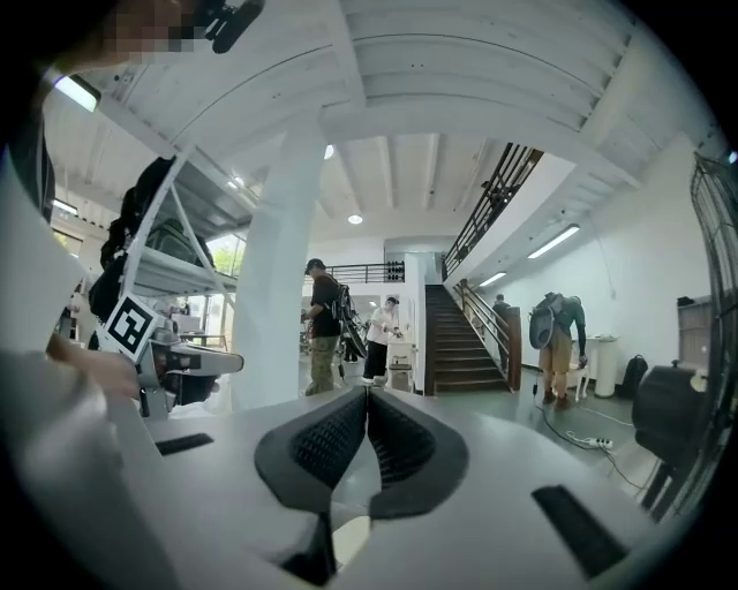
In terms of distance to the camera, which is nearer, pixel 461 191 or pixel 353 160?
pixel 353 160

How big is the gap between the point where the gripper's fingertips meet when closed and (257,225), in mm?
914

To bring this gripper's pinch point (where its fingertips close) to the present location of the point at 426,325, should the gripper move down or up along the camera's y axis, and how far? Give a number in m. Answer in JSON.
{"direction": "down", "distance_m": 0.377}

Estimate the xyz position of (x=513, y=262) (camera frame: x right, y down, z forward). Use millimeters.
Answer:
(3448, -812, 3444)

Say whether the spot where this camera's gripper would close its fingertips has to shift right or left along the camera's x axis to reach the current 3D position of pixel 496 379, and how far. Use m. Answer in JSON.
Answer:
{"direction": "right", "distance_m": 2.039}

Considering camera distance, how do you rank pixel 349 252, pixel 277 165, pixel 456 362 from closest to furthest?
pixel 277 165 → pixel 456 362 → pixel 349 252

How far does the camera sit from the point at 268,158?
1.129 metres

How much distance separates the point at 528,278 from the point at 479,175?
12.815ft

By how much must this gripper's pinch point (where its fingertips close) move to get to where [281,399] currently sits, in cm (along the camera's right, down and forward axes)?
(-40.4, 42.6, 56.9)

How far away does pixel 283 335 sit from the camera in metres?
0.720

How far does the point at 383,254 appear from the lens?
6.699 m

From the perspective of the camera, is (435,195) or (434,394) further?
(435,195)

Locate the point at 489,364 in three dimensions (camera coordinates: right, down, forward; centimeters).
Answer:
(211.3, 123.5, 261.2)

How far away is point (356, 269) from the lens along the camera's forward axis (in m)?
6.646

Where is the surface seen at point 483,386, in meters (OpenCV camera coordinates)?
(1.741, 1.409, 2.212)

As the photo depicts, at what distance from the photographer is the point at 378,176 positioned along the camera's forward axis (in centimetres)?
516.8

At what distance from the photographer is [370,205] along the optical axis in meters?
6.547

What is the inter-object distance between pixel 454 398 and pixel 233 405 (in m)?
2.467

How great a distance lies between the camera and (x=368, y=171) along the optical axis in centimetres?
490.2

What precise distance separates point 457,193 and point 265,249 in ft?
23.509

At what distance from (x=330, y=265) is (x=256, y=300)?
6.308 m

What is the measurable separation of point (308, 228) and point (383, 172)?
5496 mm

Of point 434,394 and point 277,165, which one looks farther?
point 434,394

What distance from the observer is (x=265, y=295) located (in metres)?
0.648

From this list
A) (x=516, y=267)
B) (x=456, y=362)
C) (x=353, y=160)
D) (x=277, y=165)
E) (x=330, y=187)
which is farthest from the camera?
(x=330, y=187)

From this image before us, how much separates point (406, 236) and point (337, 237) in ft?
9.314

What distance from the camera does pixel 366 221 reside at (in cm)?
688.2
